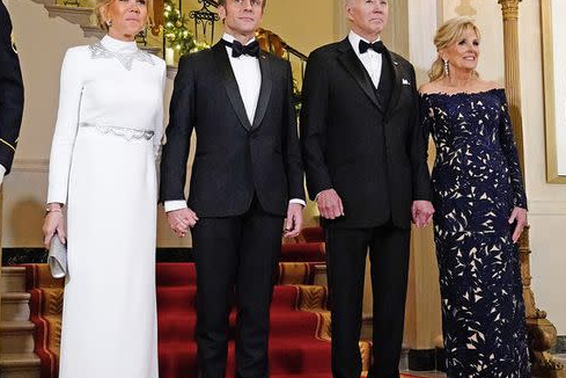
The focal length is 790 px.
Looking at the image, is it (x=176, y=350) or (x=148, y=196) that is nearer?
(x=148, y=196)

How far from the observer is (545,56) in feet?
18.8

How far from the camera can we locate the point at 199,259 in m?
3.08

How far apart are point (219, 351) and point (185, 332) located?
189 cm

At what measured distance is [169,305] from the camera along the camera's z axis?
17.0ft

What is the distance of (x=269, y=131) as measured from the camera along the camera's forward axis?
3.18m

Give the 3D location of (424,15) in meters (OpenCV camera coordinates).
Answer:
(0.94, -1.15, 5.32)

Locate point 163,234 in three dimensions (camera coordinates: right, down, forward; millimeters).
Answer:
(-994, 382, 6628)

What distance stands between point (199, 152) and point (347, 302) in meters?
0.88

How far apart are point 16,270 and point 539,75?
3889 millimetres

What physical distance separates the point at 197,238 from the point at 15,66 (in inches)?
37.1

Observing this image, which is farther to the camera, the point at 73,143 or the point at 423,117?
the point at 423,117

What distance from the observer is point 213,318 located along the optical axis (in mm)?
3057

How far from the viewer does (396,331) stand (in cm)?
338

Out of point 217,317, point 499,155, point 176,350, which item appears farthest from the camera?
point 176,350

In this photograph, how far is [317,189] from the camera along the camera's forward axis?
326 centimetres

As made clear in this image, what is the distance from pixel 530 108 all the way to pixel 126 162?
3.58m

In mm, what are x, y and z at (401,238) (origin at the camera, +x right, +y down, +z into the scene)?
(504, 210, 3382)

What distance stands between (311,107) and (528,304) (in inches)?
86.4

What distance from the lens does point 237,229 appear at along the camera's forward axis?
311cm

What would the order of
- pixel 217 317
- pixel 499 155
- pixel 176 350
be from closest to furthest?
pixel 217 317 → pixel 499 155 → pixel 176 350

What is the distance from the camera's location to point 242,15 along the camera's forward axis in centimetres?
317

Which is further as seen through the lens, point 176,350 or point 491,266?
point 176,350
